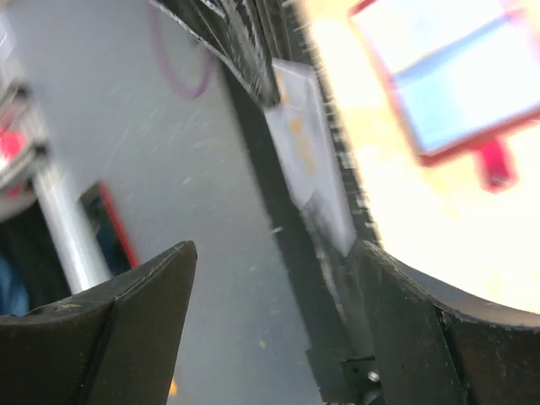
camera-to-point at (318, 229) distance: 35cm
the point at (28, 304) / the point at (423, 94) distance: 95cm
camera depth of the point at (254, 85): 13cm
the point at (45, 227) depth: 83cm
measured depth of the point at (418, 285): 9cm
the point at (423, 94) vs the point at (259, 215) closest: the point at (423, 94)
